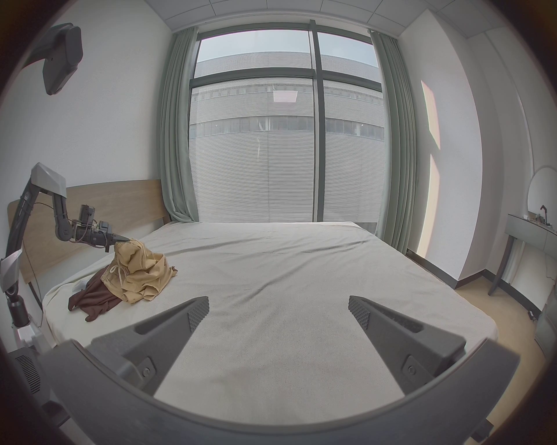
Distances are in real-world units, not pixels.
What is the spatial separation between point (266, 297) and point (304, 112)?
171.1cm

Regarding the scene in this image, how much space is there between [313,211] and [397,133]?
1.253 metres

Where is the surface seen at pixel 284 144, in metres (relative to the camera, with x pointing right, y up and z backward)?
(0.061, 0.821, -1.452)

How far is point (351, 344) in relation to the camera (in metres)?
0.292

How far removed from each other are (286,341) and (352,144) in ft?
5.476

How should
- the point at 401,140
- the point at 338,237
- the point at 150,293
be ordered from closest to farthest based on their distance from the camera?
the point at 150,293 < the point at 338,237 < the point at 401,140

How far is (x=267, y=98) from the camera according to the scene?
1.317 m

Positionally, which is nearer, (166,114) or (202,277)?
(202,277)

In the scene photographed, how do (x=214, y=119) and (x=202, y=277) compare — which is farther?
(x=214, y=119)

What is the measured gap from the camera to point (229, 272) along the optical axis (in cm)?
63.8

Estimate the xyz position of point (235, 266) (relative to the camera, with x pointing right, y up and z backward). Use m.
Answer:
(-0.202, -0.208, -0.685)

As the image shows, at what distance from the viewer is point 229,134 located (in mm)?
1407

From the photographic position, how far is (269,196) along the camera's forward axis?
157.8 cm

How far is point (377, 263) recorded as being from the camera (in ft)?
2.216

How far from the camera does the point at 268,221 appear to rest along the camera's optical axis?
1.636 m

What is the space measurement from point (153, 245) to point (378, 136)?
90.64 inches

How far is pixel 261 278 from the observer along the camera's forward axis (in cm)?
60.4

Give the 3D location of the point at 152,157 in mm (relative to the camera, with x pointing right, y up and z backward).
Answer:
(-1274, 661, -1164)

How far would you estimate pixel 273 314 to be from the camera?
420 millimetres

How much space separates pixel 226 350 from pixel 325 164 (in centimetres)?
152.6

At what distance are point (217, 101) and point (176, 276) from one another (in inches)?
69.26

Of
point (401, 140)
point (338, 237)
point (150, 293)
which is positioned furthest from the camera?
point (401, 140)

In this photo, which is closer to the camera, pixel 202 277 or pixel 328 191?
pixel 202 277
